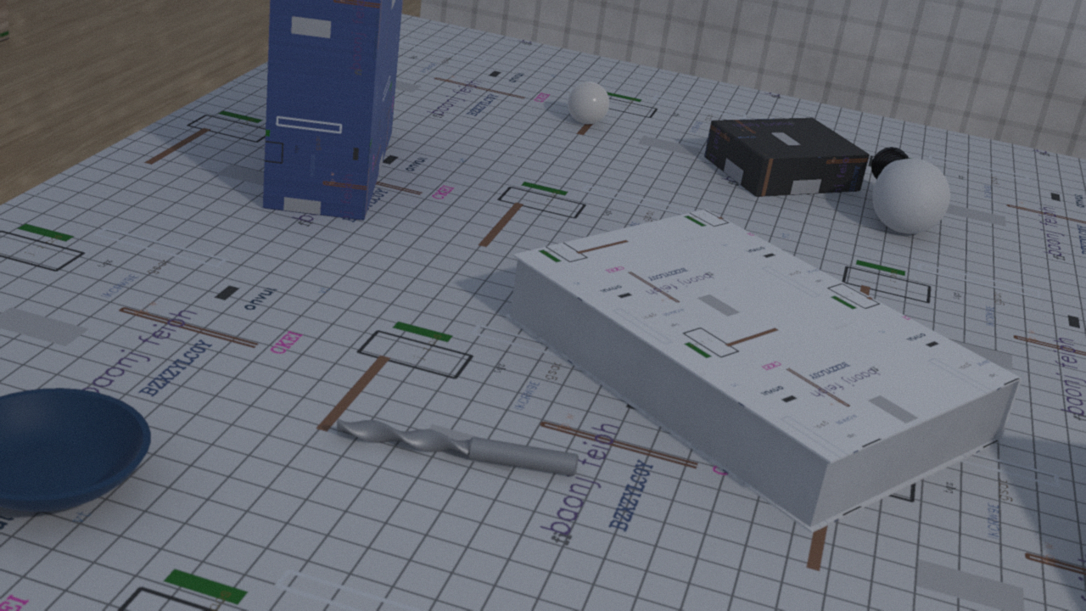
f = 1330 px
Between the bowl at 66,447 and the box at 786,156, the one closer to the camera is the bowl.
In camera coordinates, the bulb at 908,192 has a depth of 82 centimetres.
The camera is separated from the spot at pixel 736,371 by 59 centimetres.
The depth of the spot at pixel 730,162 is 90 centimetres.
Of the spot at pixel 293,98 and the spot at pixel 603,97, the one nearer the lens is the spot at pixel 293,98.
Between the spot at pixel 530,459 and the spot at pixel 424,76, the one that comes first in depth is the spot at pixel 530,459.
